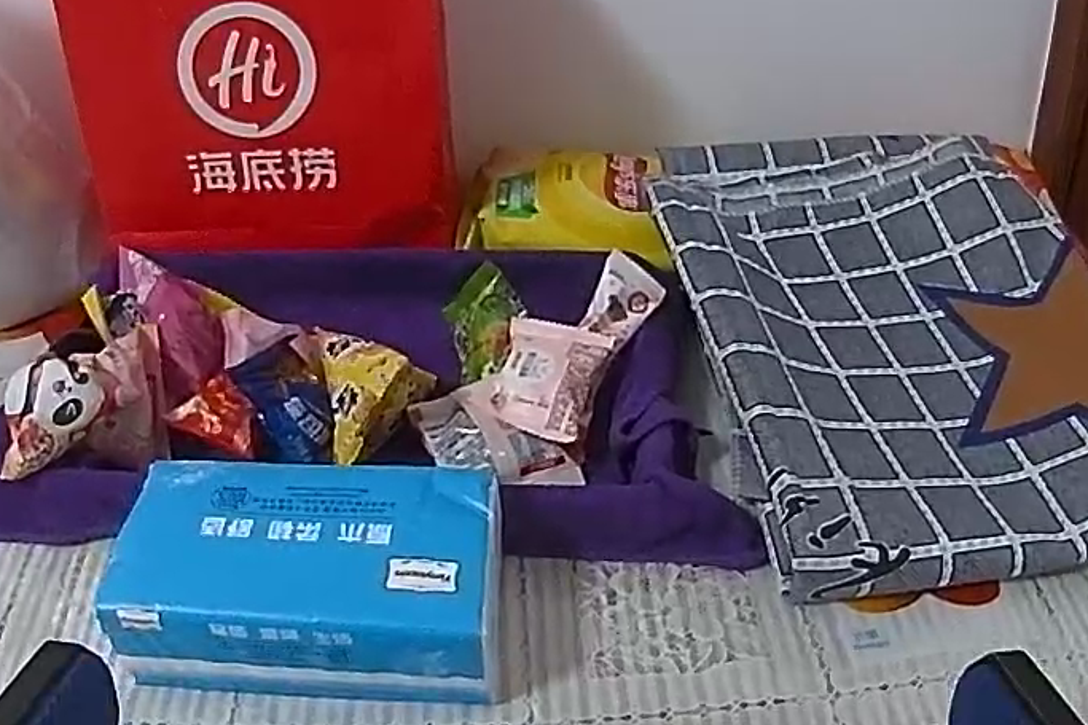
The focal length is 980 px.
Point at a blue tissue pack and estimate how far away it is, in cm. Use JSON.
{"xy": [298, 580], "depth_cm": 35.7}
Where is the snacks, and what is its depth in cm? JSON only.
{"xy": [341, 381], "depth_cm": 48.3}
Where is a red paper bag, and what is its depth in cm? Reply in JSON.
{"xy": [250, 53], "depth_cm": 52.4}
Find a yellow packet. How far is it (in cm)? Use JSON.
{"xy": [561, 196], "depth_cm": 62.4}
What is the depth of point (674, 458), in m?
0.450
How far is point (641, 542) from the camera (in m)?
0.435
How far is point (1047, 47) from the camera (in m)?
0.661
